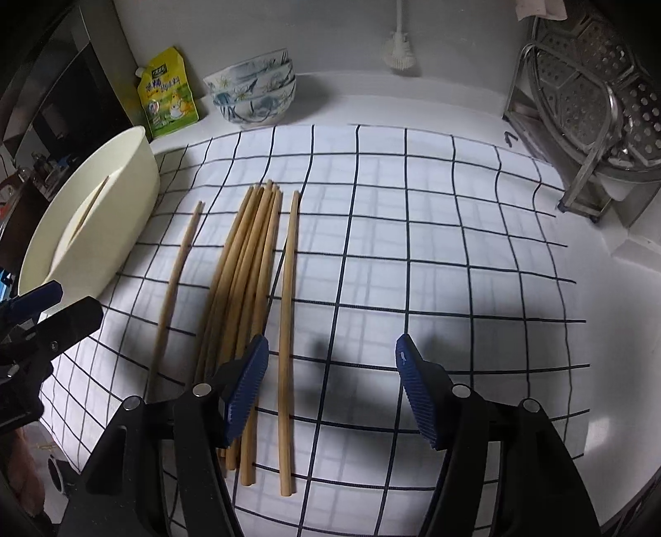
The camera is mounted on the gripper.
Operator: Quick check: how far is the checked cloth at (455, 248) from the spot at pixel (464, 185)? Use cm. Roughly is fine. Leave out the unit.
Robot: 8
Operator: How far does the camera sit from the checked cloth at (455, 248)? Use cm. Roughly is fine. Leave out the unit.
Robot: 18
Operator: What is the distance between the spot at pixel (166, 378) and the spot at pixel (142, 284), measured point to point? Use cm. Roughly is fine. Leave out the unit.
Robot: 10
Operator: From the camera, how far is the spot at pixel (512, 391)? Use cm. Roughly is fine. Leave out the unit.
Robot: 13
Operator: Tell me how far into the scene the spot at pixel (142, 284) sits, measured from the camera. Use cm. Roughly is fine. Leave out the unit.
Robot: 19
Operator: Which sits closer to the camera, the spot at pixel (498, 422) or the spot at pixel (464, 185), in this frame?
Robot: spot at pixel (498, 422)
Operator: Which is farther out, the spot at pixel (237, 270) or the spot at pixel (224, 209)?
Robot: spot at pixel (224, 209)
